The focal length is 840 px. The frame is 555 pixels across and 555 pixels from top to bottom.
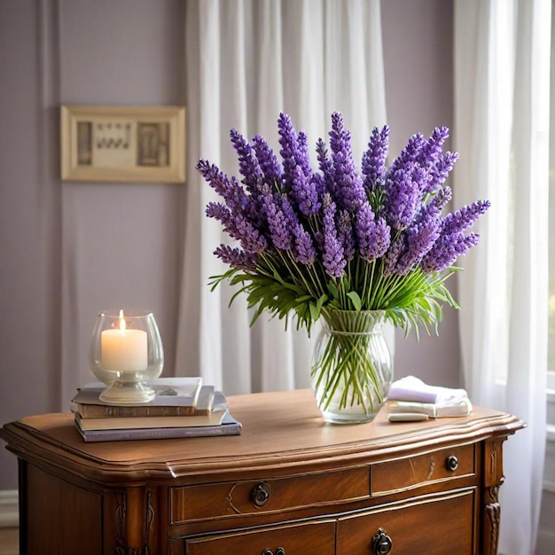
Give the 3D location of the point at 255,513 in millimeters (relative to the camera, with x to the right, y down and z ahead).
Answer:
(-46, 499, 1773)

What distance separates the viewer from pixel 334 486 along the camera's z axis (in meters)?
1.86

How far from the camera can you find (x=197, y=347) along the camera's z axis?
10.1ft

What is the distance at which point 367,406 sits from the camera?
6.60 ft

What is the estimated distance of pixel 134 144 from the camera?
10.1ft

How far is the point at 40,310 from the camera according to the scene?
3.09 meters

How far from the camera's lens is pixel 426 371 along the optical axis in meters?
3.37

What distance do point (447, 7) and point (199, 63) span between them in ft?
3.39

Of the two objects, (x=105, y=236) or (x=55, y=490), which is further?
(x=105, y=236)

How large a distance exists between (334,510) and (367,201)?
69 cm

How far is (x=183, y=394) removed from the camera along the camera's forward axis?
189 cm

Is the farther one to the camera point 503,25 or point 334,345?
point 503,25

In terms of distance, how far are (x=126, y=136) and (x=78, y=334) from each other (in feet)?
2.46

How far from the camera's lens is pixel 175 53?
10.2 feet

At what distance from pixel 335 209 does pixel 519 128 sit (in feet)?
4.28

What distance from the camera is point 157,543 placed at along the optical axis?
167 centimetres

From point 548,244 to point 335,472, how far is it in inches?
57.7

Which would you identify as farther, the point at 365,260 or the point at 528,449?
the point at 528,449

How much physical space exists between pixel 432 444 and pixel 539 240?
1174 millimetres

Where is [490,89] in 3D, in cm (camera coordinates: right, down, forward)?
(77, -68, 302)

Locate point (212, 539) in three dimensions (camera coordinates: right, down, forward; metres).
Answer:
(-0.13, 0.54, 1.73)
